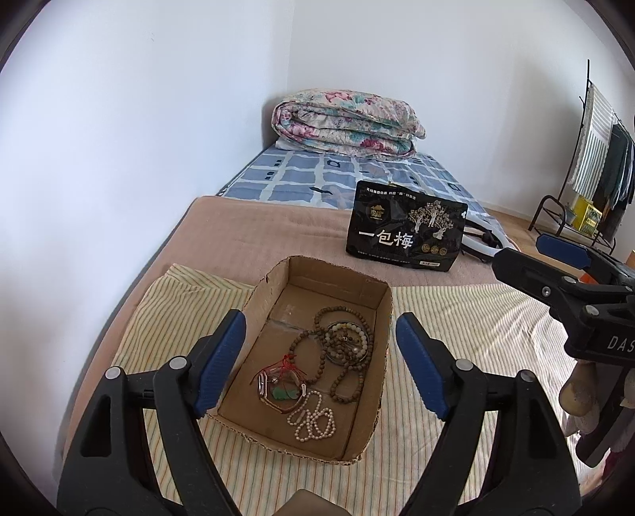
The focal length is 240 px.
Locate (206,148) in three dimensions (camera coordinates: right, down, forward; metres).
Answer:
(-0.308, -0.279, 0.582)

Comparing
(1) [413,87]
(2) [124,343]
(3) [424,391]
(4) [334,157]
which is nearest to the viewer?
(3) [424,391]

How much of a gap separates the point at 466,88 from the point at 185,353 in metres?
1.951

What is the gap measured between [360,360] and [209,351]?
261mm

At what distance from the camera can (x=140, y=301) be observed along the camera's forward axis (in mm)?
328

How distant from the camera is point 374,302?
0.369 metres

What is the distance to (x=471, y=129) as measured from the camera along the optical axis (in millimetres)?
1348

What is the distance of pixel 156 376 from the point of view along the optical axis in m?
0.065

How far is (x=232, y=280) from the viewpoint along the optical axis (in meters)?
0.392

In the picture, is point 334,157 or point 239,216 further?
point 334,157

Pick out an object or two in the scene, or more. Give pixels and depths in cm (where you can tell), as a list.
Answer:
- black snack bag (406, 228): 45.6 cm
- green pendant (280, 393): 25.0 cm
- striped cloth (476, 341): 33.2 cm
- folded floral quilt (349, 123): 103.4 cm
- white pearl bracelet (313, 422)
- open cardboard box (378, 310)

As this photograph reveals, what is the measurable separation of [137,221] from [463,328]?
2.036 ft

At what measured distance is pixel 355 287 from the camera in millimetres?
369

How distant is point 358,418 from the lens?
0.228 meters

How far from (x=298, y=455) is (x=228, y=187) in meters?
0.741

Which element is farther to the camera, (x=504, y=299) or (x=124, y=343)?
(x=504, y=299)

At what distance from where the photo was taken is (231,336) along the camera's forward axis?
0.329 feet

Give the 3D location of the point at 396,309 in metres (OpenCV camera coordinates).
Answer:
(0.131, 0.099, 0.386)
